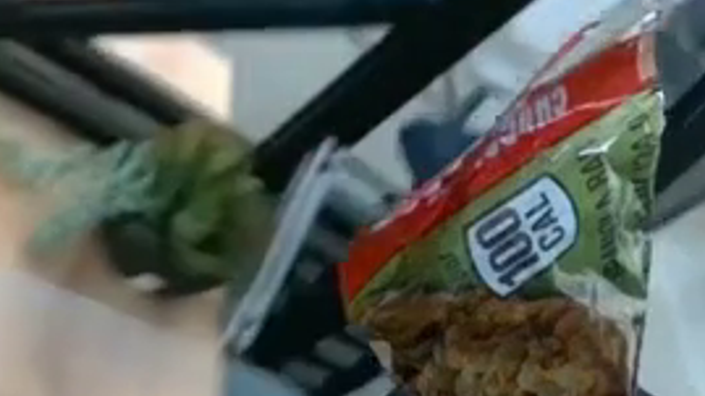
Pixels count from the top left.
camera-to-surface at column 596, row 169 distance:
8.4 cm
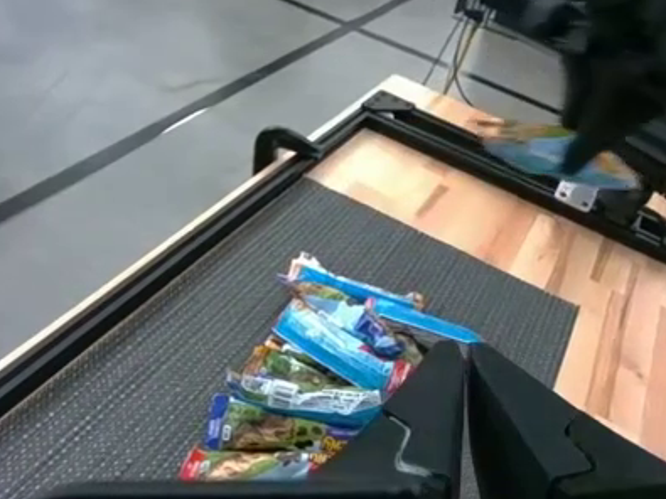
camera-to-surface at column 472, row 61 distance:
297.9 cm
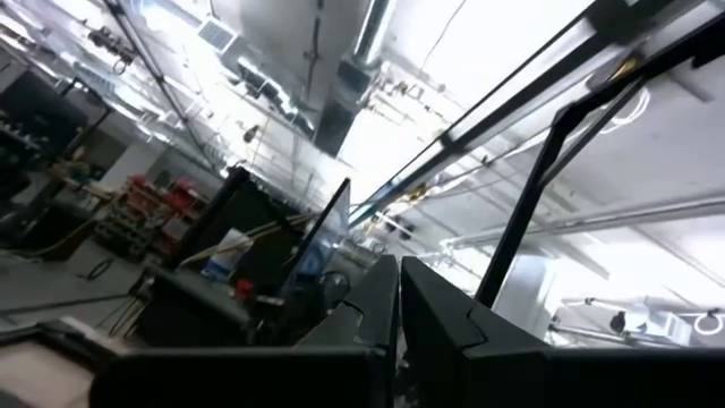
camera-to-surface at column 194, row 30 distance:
344.9 cm
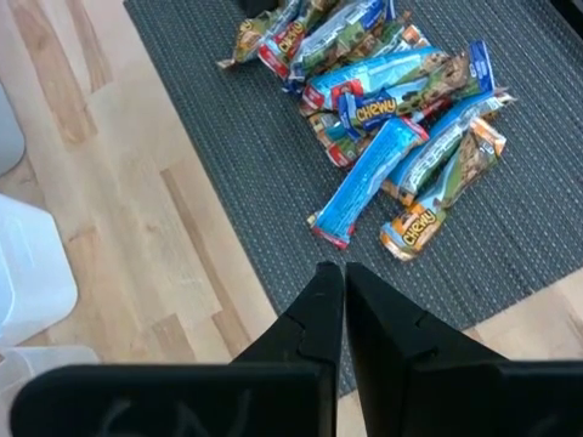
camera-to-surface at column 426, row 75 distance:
32.6 cm
